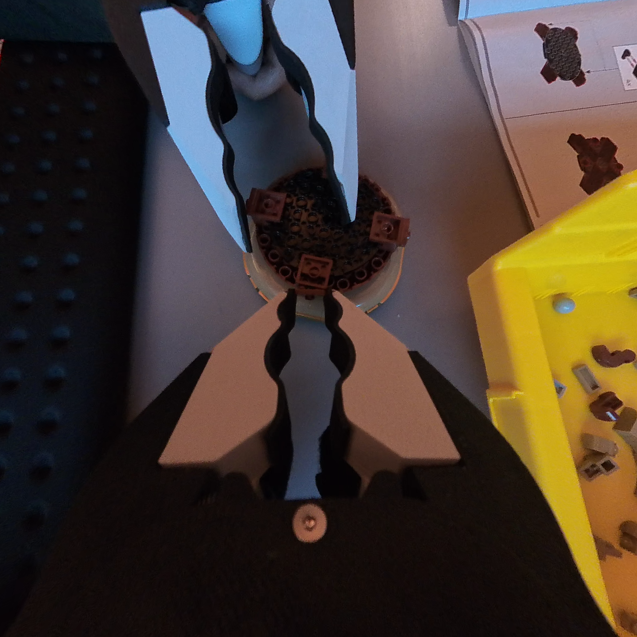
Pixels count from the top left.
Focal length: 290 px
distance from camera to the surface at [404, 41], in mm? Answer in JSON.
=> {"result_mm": 234}
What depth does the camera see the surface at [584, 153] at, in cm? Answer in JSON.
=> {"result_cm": 21.4}
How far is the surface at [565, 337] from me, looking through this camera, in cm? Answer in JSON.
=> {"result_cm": 18.3}
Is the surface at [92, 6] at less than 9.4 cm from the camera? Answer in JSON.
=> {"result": false}
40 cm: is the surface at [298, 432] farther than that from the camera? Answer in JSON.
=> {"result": false}
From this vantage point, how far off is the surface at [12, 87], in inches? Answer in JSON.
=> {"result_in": 7.6}
